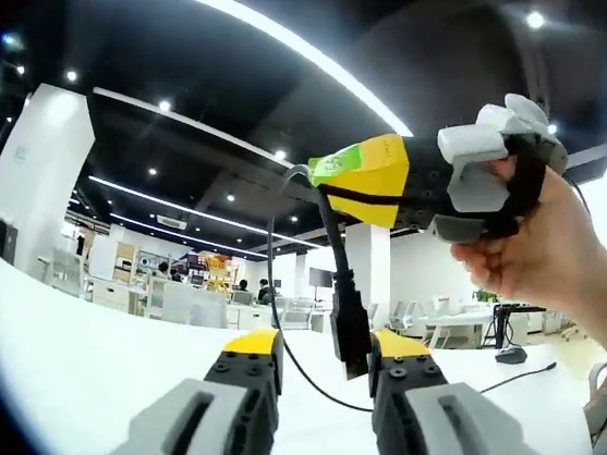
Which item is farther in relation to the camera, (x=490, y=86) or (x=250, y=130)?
(x=250, y=130)

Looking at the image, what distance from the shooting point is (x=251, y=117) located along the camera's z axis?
9.049ft

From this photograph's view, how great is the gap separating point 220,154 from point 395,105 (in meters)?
2.663

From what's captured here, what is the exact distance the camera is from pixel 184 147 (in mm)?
3228

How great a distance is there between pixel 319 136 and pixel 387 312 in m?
3.565

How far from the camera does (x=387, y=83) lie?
6.466 feet

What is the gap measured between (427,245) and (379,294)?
1877 millimetres

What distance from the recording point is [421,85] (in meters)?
1.880

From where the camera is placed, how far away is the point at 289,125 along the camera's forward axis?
9.490 ft

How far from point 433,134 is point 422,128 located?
7.84 inches

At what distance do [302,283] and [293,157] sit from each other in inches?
146.01

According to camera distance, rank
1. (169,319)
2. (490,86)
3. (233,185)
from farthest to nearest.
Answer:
(233,185) > (490,86) > (169,319)

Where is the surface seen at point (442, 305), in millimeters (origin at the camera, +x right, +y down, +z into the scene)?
(1462, 844, 2022)

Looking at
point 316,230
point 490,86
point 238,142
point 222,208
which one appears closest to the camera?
point 490,86

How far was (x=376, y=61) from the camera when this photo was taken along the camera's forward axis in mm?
1742

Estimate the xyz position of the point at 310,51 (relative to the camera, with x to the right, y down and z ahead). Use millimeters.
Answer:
(20, -1292, 1335)

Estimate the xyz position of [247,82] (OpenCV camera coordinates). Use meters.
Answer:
(-0.671, -1.653, 2.209)

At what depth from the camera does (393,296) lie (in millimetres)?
5222

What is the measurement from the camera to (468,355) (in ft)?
1.624

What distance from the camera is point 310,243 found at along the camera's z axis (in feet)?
21.134

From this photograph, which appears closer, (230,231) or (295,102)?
(295,102)

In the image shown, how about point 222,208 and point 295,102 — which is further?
point 222,208

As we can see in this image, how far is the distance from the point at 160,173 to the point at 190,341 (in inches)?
176.06
